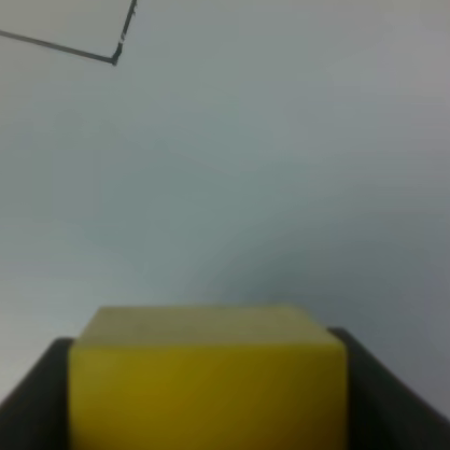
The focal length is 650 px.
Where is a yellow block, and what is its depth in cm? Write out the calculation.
Pixel: (173, 383)
Endpoints: (69, 382), (346, 382)
Size in the image = 346 - 69 = 277 px
Actual size ≈ 4.0 cm
Depth = focal length * actual size / size in the image = 650 * 4.0 / 277 = 9.4 cm
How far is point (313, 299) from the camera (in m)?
0.28
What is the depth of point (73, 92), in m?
0.30
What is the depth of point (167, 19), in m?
0.31
